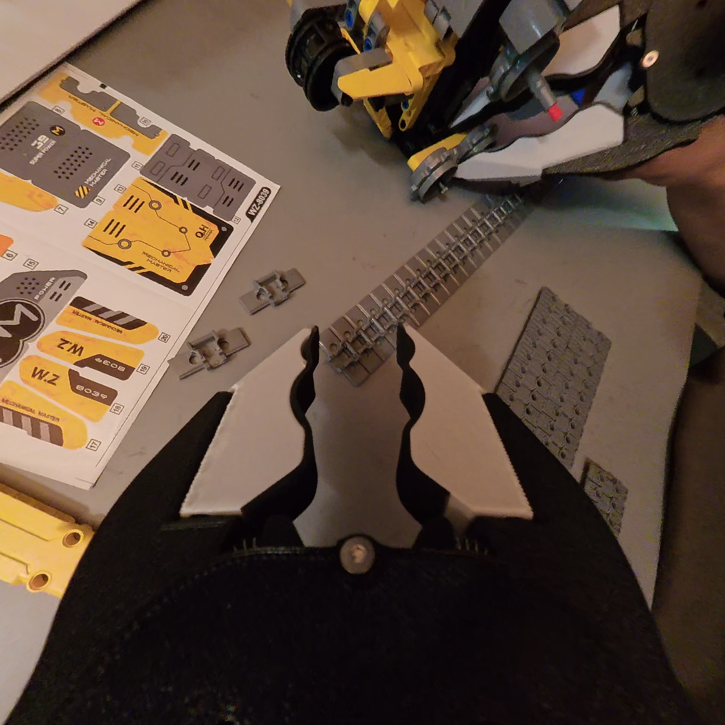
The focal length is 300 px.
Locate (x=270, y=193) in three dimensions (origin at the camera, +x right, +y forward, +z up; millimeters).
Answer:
(-58, 192, 107)

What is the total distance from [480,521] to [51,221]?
0.22 m

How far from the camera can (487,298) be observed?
231 mm

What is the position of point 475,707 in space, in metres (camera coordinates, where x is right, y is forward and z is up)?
(0.014, 0.038, -0.043)

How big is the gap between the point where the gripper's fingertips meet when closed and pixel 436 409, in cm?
7.3

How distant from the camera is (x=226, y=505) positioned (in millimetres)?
63

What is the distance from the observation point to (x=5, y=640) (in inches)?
4.61

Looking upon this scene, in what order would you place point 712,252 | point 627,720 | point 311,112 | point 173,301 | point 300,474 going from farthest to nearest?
point 712,252
point 311,112
point 173,301
point 300,474
point 627,720

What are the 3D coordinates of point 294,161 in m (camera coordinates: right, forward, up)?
(-0.045, 0.202, 0.134)

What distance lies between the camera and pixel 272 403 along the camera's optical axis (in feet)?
0.30

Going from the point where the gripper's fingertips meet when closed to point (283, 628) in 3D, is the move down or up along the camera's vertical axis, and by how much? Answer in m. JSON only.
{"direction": "down", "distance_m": 0.053}

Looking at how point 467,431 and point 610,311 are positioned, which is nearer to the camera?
point 467,431

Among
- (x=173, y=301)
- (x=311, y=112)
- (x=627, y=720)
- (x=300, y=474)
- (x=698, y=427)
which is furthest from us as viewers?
(x=698, y=427)

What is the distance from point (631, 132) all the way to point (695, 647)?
0.34 metres

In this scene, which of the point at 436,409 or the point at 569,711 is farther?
the point at 436,409

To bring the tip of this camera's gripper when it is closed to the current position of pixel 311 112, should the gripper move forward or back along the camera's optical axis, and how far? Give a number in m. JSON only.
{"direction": "forward", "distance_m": 0.062}

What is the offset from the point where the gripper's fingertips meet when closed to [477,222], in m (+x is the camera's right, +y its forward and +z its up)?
(0.091, 0.087, 0.096)

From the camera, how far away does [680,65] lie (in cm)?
15.6

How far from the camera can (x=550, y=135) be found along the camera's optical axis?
0.19 meters

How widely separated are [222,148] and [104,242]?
9.0 centimetres

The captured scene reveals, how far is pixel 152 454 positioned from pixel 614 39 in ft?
1.07

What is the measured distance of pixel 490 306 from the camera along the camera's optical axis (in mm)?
230

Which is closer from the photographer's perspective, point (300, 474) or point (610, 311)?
point (300, 474)

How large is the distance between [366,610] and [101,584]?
1.78 inches

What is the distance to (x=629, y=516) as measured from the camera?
0.23 meters

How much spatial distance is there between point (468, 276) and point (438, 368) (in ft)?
0.49

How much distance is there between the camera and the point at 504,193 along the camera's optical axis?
259mm
